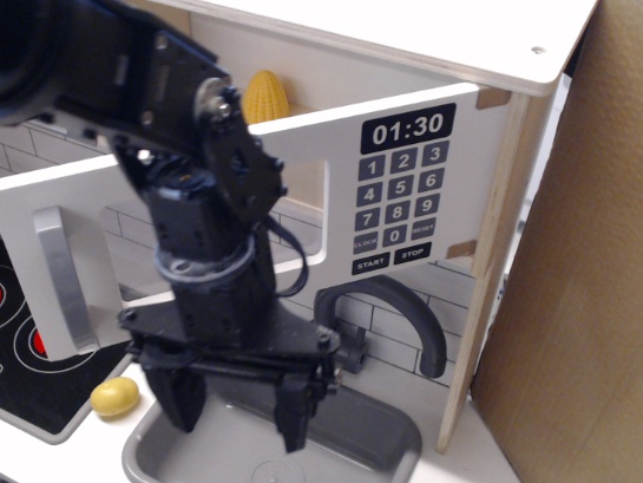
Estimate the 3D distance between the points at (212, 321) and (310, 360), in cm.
4.6
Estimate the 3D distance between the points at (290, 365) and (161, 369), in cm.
6.1
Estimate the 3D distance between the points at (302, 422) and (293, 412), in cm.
0.7
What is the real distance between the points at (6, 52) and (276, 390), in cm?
18.9
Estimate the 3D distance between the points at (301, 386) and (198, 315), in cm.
5.3
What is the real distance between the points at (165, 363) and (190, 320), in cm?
3.8
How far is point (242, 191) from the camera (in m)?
0.257
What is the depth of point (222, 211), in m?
0.263
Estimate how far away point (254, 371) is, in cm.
31.9
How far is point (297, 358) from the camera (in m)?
0.309
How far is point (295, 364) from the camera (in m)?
0.307
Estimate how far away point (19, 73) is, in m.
0.159
